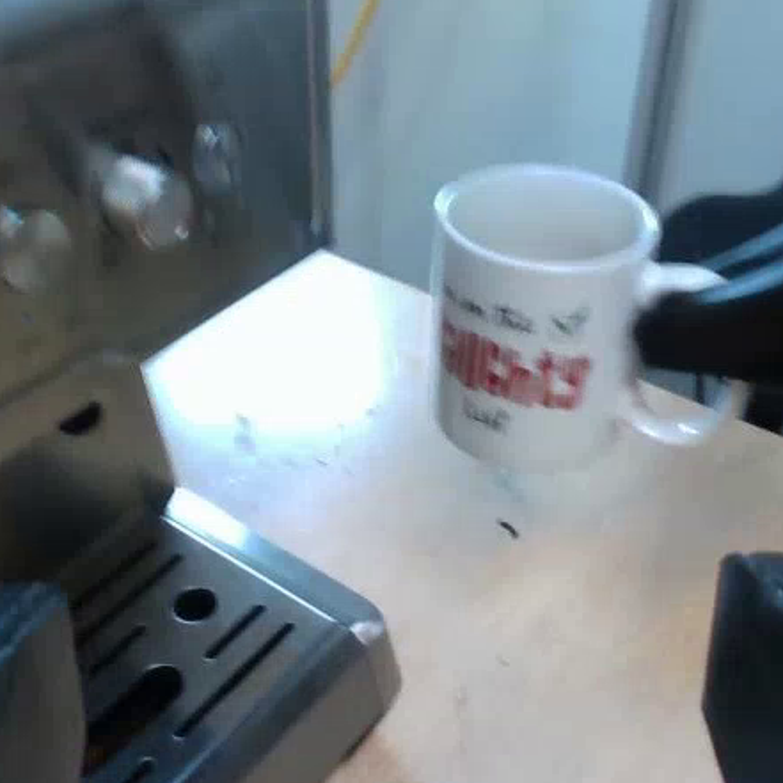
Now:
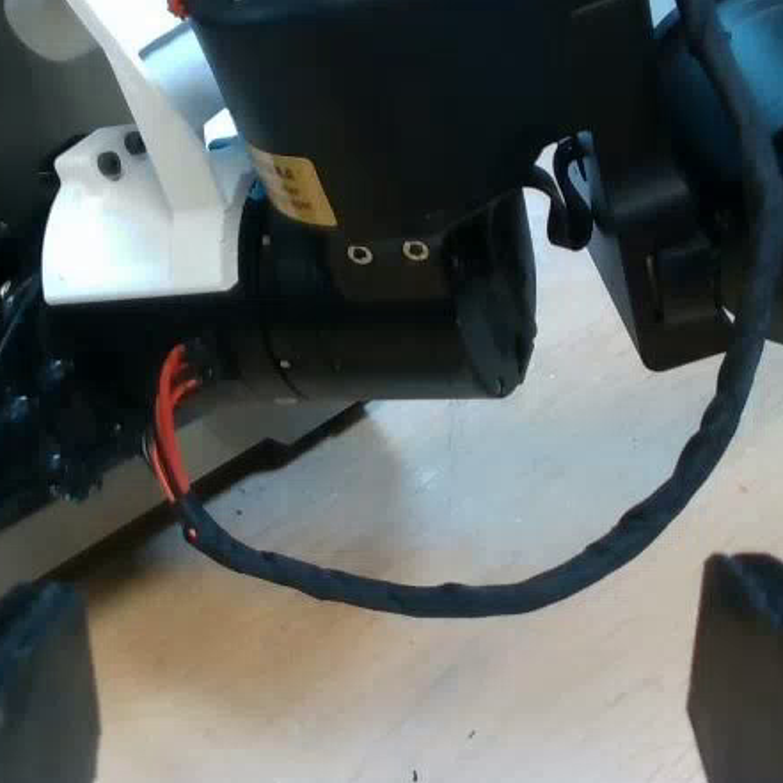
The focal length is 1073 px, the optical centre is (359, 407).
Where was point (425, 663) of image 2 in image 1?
out of view
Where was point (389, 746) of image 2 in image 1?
out of view
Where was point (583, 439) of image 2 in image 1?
[597, 723]
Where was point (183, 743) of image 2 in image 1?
out of view
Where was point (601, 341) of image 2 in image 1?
[598, 592]
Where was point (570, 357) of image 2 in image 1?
[570, 618]
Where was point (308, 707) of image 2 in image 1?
out of view
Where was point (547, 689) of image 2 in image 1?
out of view
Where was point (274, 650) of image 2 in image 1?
out of view
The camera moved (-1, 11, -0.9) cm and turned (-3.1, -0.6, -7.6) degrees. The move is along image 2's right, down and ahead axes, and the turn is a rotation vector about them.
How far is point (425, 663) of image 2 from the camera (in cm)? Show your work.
In image 1: out of view, so can't triangulate
Depth by eye ≈ 38.6 cm
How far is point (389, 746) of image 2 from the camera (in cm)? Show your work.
In image 1: out of view, so can't triangulate
Depth by eye ≈ 36.0 cm
